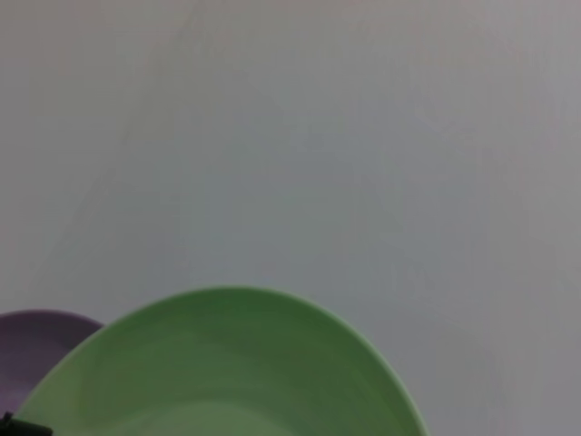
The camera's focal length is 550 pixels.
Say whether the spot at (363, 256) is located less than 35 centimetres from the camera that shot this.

No

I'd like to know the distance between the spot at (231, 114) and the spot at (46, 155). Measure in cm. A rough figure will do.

22

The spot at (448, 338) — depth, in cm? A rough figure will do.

54

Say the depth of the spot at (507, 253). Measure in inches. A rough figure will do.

22

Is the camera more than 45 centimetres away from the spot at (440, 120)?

Yes

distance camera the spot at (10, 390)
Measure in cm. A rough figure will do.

46

